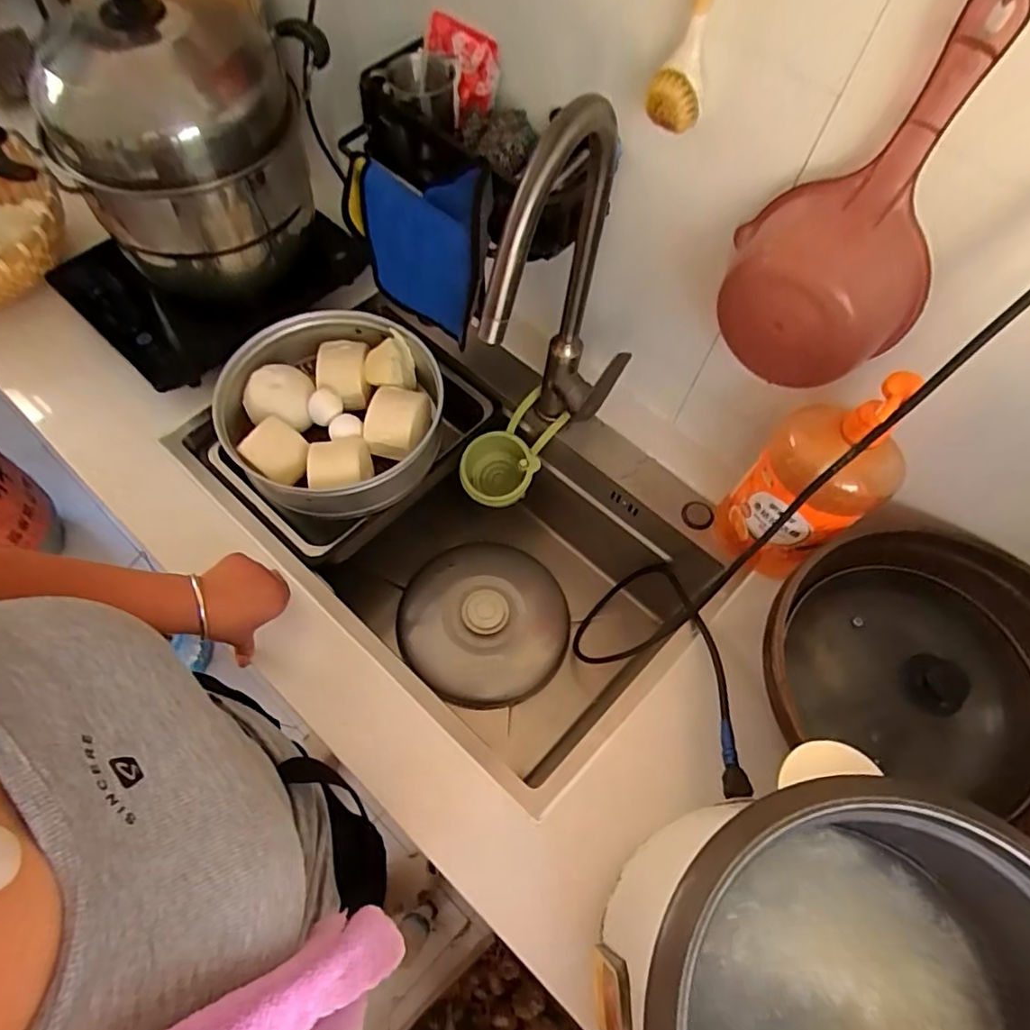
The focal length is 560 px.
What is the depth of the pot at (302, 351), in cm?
72.7
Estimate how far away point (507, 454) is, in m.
0.747
